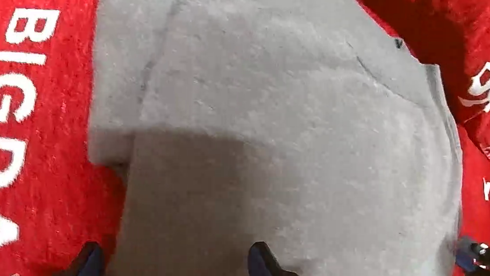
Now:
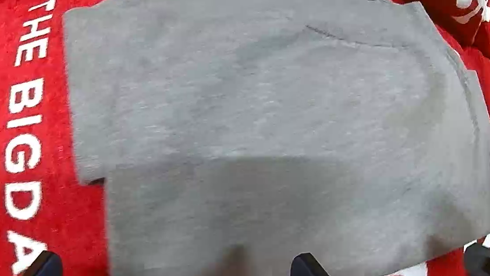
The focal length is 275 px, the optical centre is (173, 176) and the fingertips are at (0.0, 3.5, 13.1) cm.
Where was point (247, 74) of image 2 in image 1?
[298, 82]
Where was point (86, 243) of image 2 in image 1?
[72, 236]
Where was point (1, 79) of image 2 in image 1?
out of view
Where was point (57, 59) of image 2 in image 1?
out of view
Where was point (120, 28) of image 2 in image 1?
out of view
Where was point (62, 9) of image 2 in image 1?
out of view
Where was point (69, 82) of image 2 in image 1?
[100, 25]
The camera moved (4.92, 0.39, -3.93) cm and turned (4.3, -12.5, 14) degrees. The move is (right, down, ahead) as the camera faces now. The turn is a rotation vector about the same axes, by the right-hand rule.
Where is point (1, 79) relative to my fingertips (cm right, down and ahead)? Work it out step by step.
In image 1: out of view, so can't triangulate
Depth: about 21.0 cm
Right of the camera: about -16.1 cm
Down from the camera: about -9.1 cm
Offset = (right, down, depth) - fingertips = (-16.1, -9.1, 21.0) - (0.0, 3.5, 13.1) = (-16.1, -12.6, 7.9) cm
Would closing now pinch that exact spot? no
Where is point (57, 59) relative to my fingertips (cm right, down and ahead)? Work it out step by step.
In image 1: out of view, so can't triangulate
Depth: about 20.7 cm
Right of the camera: about -10.1 cm
Down from the camera: about -10.1 cm
Offset = (right, down, depth) - fingertips = (-10.1, -10.1, 20.7) - (0.0, 3.5, 13.1) = (-10.1, -13.6, 7.6) cm
Would closing now pinch that exact spot? no
